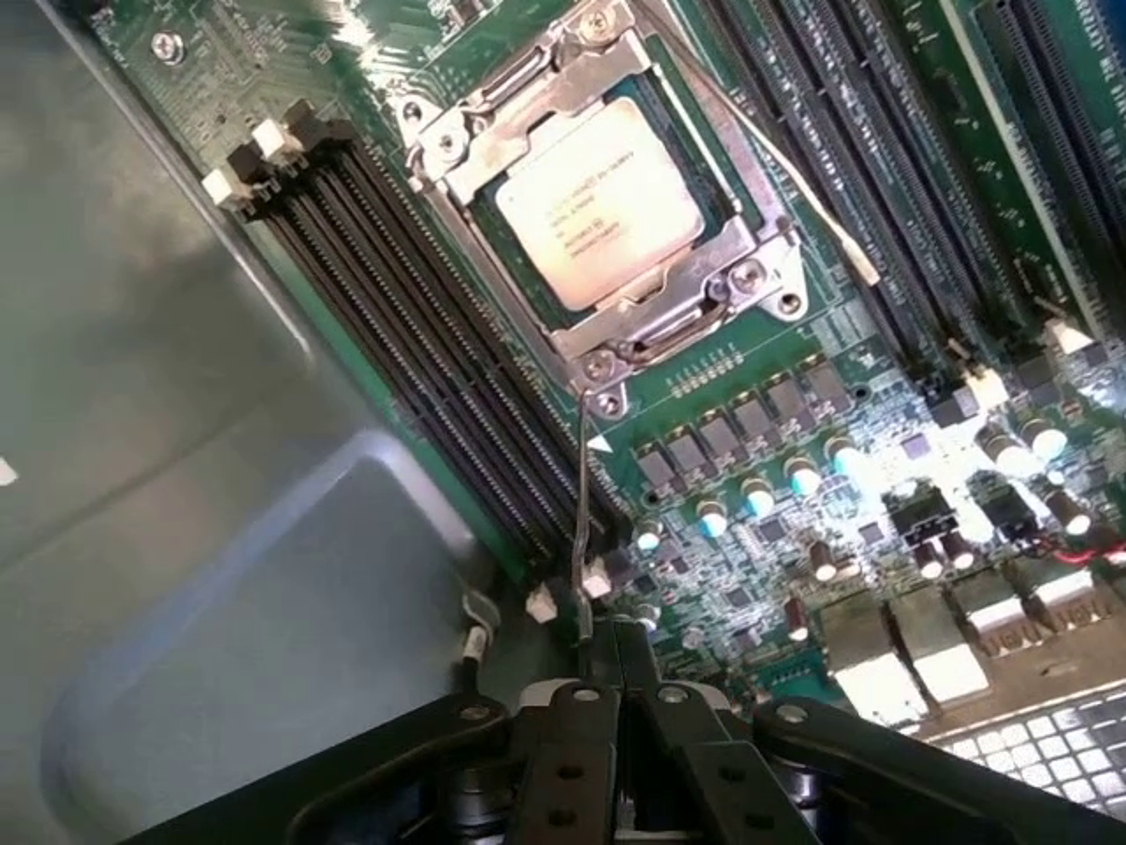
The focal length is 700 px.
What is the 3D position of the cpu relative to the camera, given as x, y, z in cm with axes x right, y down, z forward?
(0.9, -5.8, 17.3)
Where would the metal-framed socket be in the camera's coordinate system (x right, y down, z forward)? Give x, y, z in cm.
(4.0, -3.7, 18.2)
